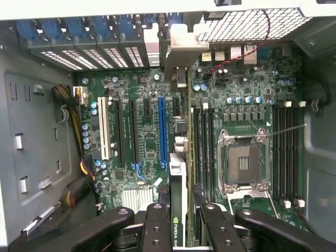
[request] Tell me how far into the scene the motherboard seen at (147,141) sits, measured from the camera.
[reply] roughly 29.8cm
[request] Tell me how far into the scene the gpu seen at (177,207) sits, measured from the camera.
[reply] roughly 13.8cm
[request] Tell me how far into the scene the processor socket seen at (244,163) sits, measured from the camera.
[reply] roughly 30.3cm
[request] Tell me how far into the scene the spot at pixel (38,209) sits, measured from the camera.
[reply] roughly 19.8cm
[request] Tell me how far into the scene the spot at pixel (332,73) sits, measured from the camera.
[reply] roughly 24.8cm
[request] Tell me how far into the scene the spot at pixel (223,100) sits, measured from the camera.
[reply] roughly 29.7cm
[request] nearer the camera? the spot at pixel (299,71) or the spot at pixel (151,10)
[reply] the spot at pixel (151,10)
